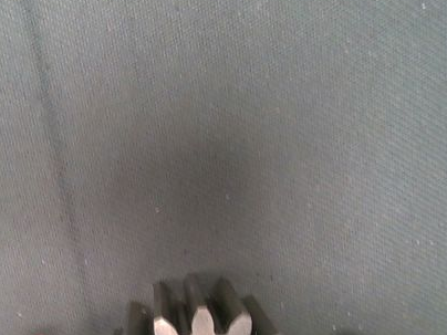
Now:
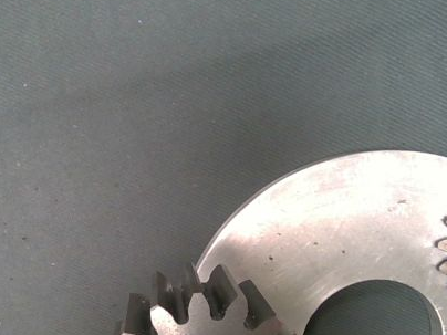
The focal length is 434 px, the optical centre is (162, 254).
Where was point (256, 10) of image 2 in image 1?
out of view
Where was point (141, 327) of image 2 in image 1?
on the gripper
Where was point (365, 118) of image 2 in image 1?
out of view
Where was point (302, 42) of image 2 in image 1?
out of view
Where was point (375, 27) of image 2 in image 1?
out of view
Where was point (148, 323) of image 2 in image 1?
on the gripper
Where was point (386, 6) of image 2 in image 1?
out of view
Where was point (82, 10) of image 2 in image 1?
out of view
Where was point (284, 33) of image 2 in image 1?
out of view
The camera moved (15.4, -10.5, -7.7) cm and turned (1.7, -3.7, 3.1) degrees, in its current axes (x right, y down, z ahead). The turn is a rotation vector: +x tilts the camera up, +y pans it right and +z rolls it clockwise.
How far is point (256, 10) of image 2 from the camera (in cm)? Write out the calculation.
Same point in image 1: out of view, so can't triangulate
Depth by eye ≈ 14.0 cm
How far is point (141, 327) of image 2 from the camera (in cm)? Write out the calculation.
Same point in image 1: it moves with the camera, so can't triangulate
Depth by eye ≈ 8.7 cm
